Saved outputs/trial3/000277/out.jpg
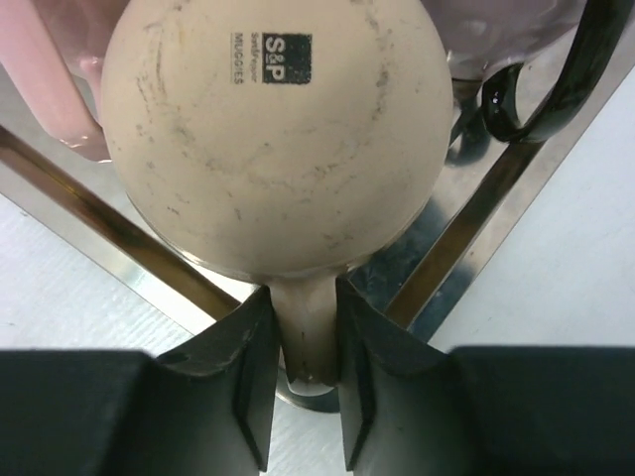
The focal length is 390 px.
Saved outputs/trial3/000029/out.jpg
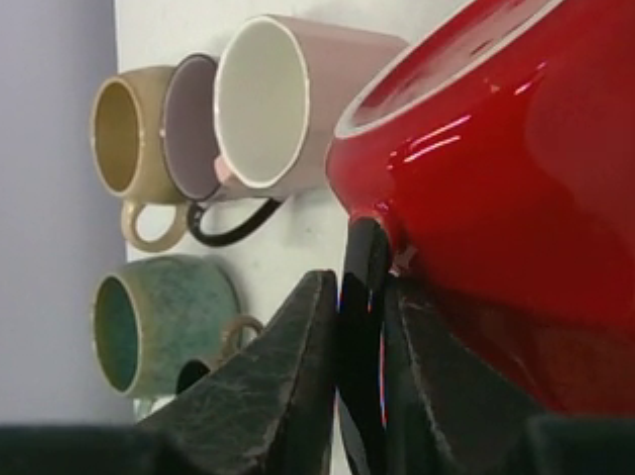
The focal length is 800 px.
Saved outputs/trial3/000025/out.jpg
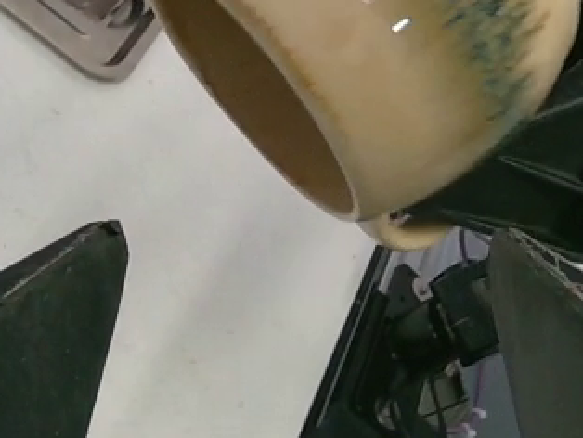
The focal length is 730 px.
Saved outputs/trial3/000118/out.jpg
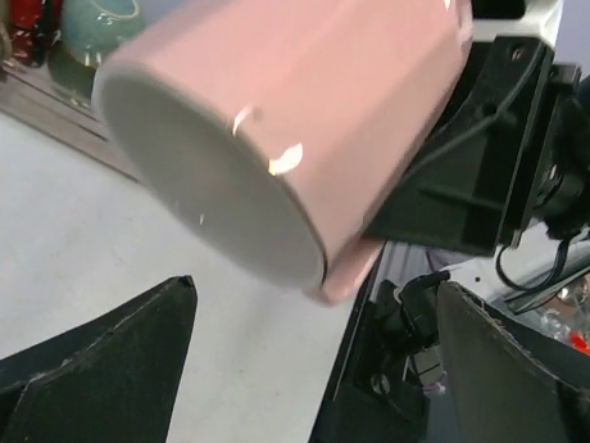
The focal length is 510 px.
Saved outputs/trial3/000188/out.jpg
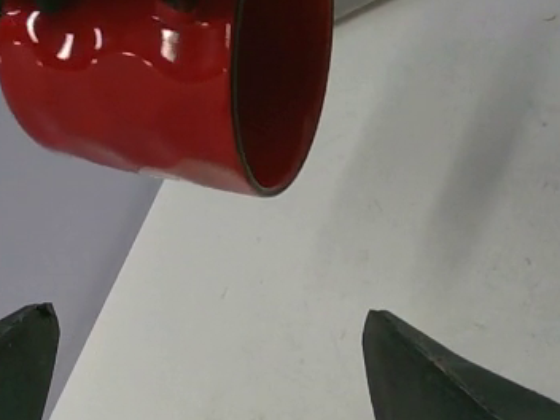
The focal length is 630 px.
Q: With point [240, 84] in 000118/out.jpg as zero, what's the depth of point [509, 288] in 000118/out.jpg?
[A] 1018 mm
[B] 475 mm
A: B
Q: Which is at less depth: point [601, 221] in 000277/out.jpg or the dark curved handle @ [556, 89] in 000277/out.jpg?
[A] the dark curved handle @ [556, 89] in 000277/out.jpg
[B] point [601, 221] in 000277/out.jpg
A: A
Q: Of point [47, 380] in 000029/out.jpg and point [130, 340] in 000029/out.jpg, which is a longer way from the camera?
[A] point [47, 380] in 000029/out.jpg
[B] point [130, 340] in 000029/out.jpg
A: A
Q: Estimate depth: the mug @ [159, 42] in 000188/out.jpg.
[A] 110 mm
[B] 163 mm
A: B
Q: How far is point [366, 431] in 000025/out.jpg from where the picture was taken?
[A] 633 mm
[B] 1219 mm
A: A
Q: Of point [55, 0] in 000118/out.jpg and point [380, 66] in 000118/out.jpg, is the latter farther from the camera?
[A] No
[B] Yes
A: A
